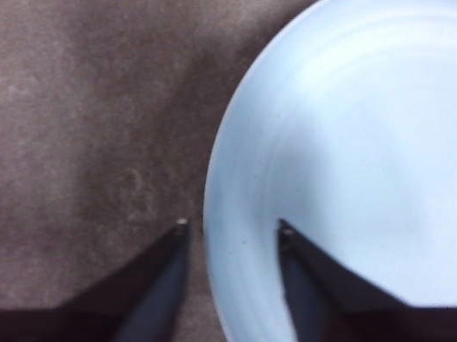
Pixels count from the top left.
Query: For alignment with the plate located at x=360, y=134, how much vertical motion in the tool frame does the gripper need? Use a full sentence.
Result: In the wrist view, the vertical jog that puts the tool tip in line with the plate located at x=360, y=134 is 17 mm up.
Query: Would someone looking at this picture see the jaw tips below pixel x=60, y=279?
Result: No.
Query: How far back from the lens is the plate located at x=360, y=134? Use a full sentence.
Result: The distance from the camera to the plate located at x=360, y=134 is 180 mm.
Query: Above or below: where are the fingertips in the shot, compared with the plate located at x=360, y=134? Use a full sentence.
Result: The fingertips appear below the plate located at x=360, y=134 in the shot.
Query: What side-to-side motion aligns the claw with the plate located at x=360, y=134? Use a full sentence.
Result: The lateral shift required before the jaws line up with the plate located at x=360, y=134 is 58 mm right.
